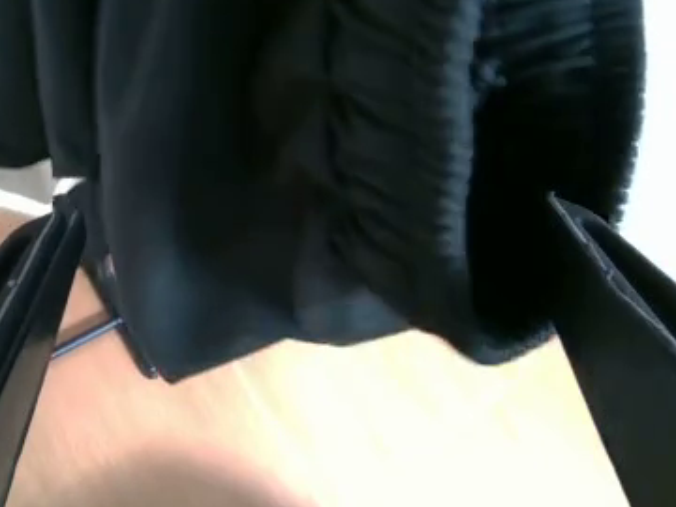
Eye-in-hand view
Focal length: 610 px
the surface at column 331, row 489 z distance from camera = 113.4 cm
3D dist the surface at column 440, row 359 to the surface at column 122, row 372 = 63.8 cm
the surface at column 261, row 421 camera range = 114.3 cm
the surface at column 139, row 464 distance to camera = 104.2 cm
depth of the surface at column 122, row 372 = 109.5 cm
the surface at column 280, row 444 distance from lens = 113.8 cm
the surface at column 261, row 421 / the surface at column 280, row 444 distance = 5.3 cm
